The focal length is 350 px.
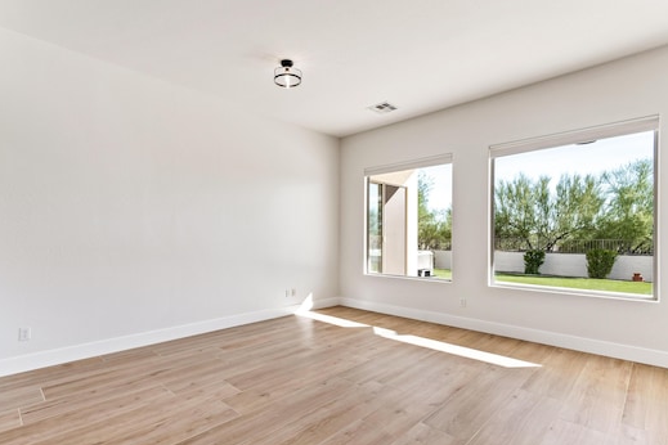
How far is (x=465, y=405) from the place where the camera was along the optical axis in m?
2.43

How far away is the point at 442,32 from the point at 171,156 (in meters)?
2.98

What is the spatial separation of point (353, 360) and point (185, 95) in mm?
3438

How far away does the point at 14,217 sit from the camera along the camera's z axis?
2788 mm

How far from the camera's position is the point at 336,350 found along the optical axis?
3545 millimetres

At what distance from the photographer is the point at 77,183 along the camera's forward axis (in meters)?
3.15

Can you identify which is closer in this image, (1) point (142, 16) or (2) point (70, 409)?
(2) point (70, 409)

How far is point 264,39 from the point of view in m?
3.04

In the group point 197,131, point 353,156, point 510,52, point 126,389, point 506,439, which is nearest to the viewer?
point 506,439

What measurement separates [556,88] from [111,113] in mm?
4645

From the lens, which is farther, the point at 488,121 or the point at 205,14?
the point at 488,121

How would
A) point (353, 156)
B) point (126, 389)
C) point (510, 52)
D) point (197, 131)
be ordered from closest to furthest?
point (126, 389)
point (510, 52)
point (197, 131)
point (353, 156)

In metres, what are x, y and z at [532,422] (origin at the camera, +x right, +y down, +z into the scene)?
(1.25, 1.27, 2.24)

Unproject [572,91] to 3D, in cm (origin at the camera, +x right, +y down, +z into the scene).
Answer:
(246, -135, 380)

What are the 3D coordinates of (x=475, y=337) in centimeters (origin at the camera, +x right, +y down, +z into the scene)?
(161, 133, 406)

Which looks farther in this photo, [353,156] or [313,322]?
[353,156]

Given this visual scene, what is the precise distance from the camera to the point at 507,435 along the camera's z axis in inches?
81.9

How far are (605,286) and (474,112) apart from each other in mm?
2403

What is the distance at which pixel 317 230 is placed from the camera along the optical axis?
5627mm

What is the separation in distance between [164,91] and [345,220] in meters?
3.35

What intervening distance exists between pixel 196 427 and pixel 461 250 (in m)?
3.64

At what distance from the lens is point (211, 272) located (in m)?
4.17

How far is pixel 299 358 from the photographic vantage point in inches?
130
